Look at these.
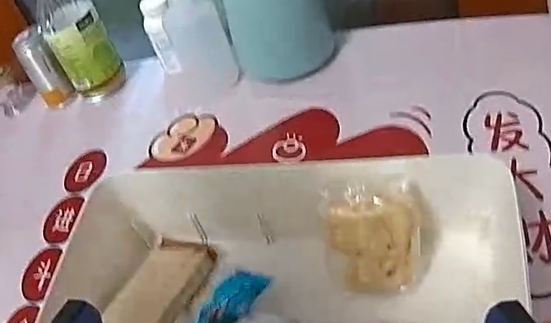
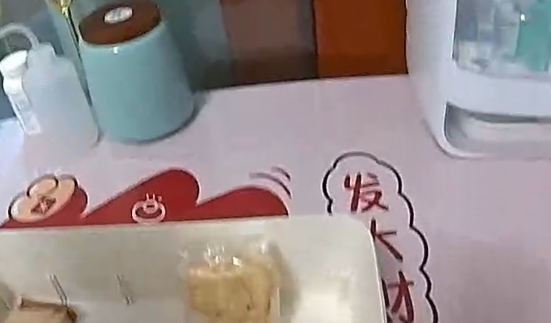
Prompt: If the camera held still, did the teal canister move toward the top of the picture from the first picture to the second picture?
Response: No

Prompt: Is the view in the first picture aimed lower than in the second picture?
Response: Yes

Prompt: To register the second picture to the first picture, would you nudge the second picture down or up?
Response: Up

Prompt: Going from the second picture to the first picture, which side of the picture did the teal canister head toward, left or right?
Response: Right

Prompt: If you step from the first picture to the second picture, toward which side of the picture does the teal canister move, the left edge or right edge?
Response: Left edge

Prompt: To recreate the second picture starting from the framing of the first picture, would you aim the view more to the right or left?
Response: Right

